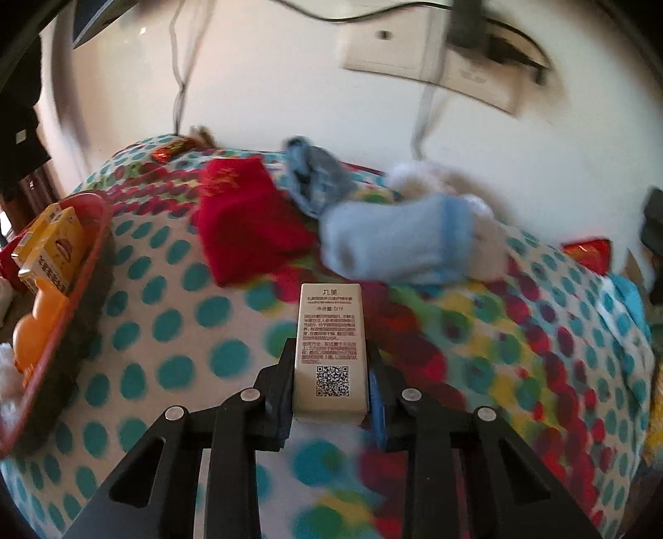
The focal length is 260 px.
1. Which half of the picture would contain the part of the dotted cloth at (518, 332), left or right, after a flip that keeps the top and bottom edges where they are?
left
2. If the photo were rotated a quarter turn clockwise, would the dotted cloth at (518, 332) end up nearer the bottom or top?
bottom
